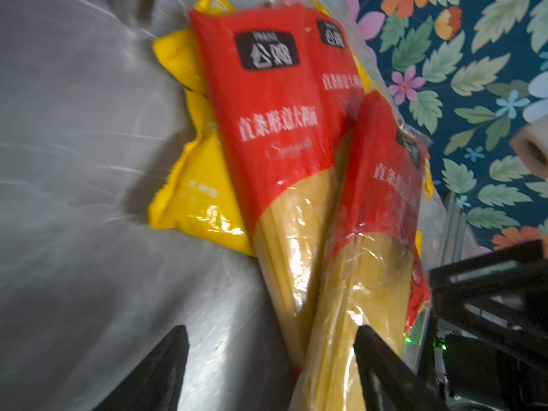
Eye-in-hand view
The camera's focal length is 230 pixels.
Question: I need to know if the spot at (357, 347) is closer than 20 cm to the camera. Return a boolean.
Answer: True

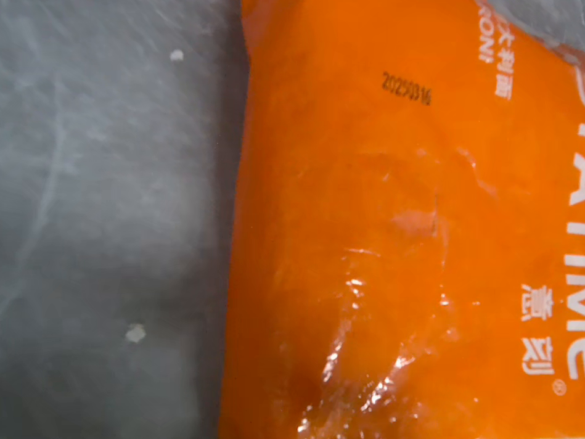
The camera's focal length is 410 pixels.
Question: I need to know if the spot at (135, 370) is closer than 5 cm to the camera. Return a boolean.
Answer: False

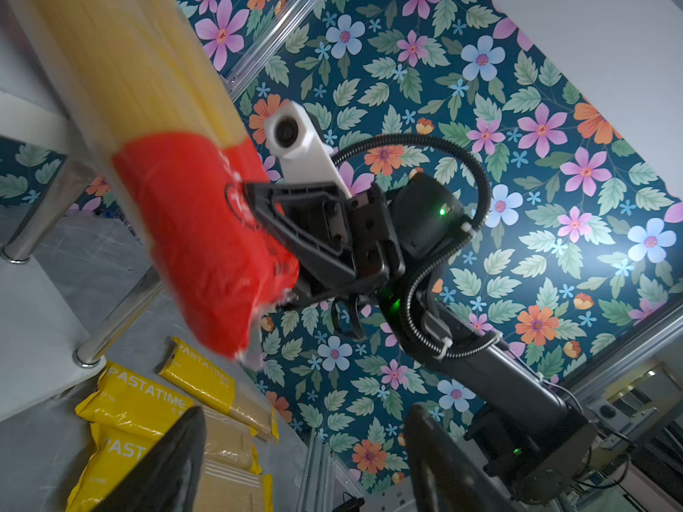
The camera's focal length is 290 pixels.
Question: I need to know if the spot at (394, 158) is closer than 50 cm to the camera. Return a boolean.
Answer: False

